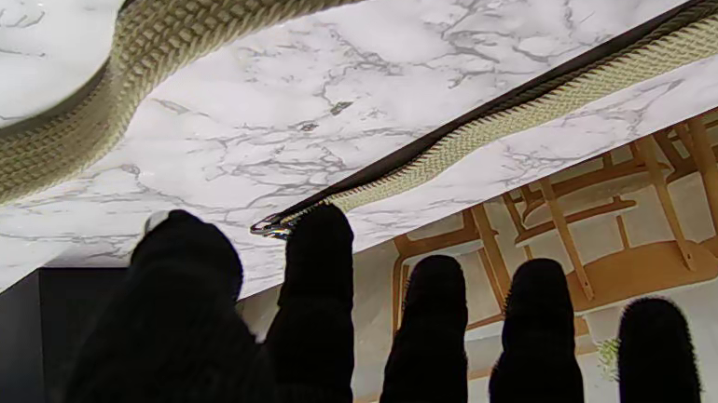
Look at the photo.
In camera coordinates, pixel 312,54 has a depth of 226 mm.
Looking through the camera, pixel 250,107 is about 258 mm away.
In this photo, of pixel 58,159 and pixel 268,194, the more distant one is pixel 268,194.
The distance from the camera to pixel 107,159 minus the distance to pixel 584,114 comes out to -68 mm.
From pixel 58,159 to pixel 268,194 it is 153 mm.
